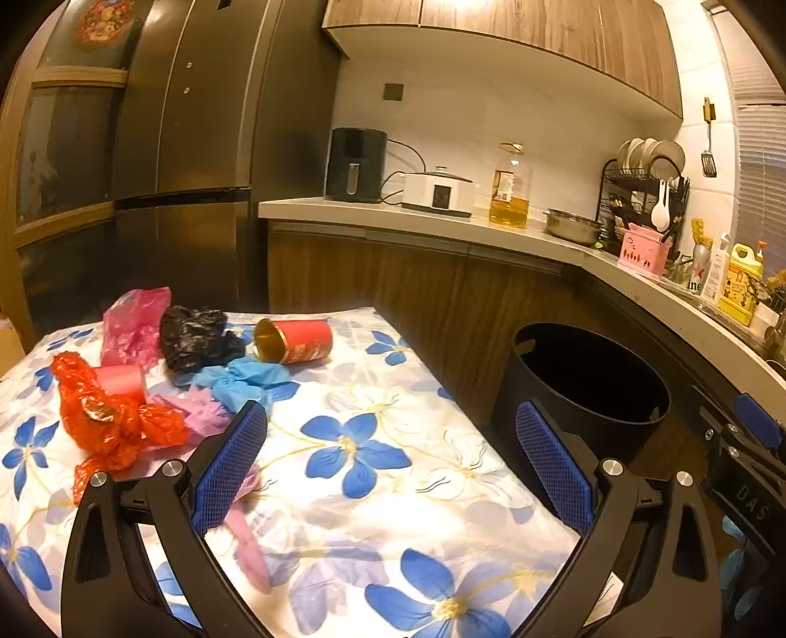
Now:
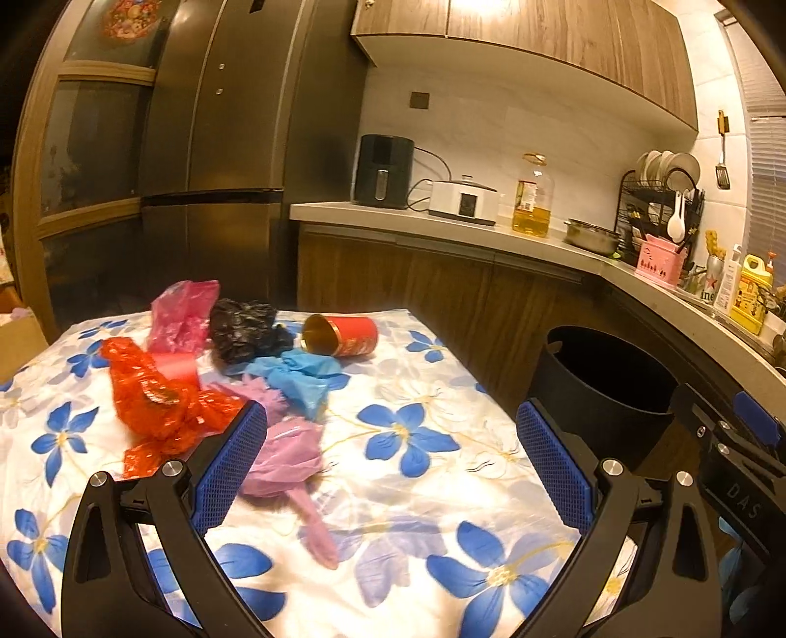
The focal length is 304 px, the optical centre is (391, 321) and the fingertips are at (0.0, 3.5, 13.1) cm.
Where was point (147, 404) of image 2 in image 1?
[88, 421]
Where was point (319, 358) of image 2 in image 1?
[266, 366]
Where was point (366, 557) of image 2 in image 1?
[301, 583]
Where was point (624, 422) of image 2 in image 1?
[598, 433]
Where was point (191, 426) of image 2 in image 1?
[131, 442]
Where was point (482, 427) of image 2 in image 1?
[441, 439]
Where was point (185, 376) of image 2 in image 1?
[130, 390]
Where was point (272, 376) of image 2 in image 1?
[216, 387]
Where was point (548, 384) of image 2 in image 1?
[515, 389]
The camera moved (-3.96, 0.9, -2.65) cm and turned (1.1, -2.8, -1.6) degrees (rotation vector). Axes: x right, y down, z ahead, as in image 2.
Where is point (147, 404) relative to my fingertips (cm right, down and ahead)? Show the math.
Same point in image 1: (88, 421)
Lens distortion: too large to triangulate
Depth ≈ 16.2 cm
Right of the camera ≈ -17.7 cm
Down from the camera ≈ 6.0 cm
From the fingertips = (right, down, depth) - fingertips = (-17.7, 6.0, 16.2) - (0.0, 3.5, 13.1) = (-17.7, 2.5, 3.1) cm
Is that point where the fingertips would close? no
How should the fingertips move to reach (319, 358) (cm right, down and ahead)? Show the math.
Same point in image 1: (266, 366)
Lens distortion: too large to triangulate
Depth ≈ 33.2 cm
Right of the camera ≈ -8.1 cm
Down from the camera ≈ 4.2 cm
From the fingertips = (right, down, depth) - fingertips = (-8.1, 4.2, 33.2) - (0.0, 3.5, 13.1) = (-8.1, 0.7, 20.1) cm
Is that point where the fingertips would close? no
